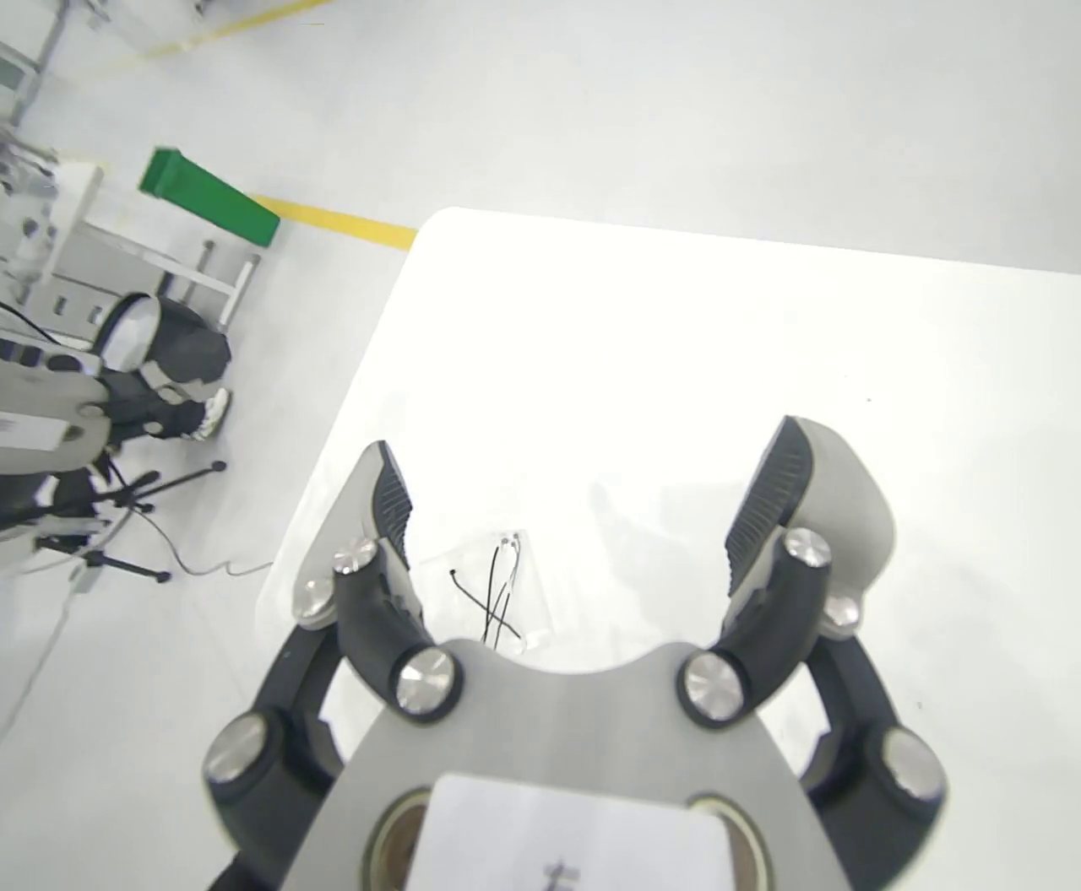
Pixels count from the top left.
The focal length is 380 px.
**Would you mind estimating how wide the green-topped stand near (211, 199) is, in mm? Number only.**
213

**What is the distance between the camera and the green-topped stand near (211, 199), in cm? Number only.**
183.5

